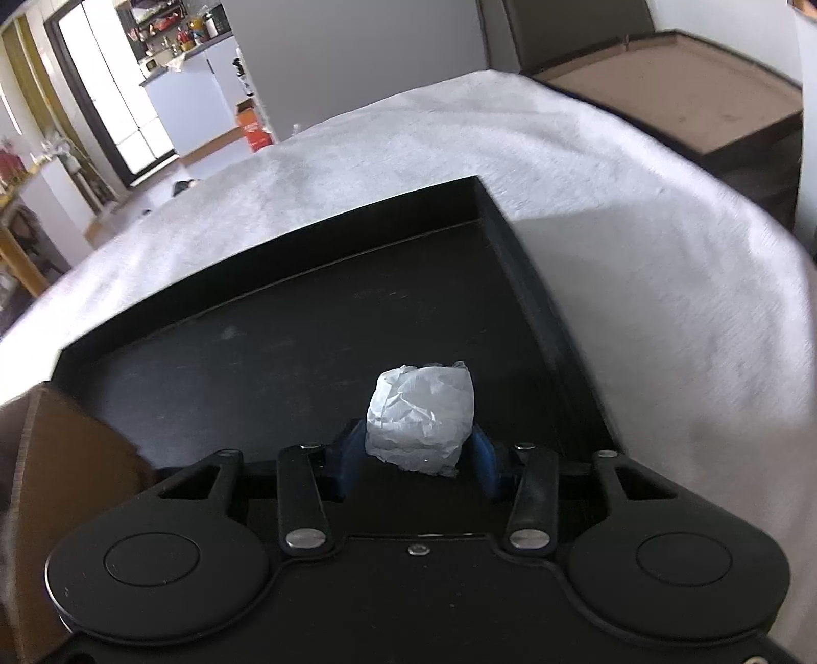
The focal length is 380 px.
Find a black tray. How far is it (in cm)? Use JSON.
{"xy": [285, 326], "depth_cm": 21.5}
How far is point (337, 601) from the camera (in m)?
0.043
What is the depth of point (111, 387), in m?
0.225
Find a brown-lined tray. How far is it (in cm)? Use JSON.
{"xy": [678, 86], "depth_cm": 34.8}
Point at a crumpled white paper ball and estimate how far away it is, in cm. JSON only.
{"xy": [421, 413], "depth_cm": 11.8}
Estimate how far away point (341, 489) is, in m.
0.090
